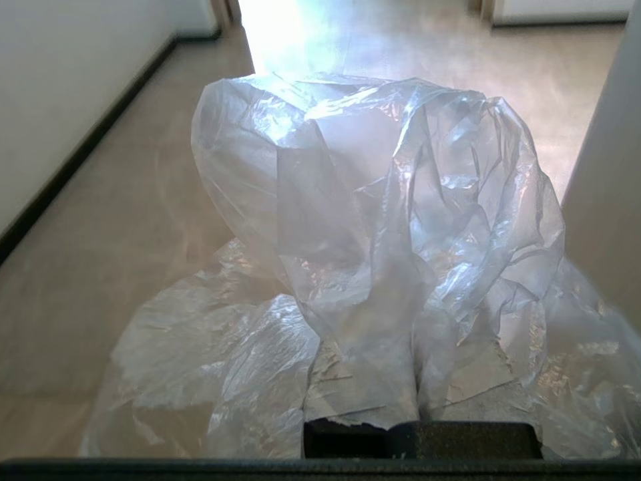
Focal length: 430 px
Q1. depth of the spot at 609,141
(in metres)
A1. 0.27 m

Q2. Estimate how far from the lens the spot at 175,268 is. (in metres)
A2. 1.06 m

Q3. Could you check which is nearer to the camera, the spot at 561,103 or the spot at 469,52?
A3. the spot at 561,103

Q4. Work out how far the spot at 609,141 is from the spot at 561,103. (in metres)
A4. 1.27 m

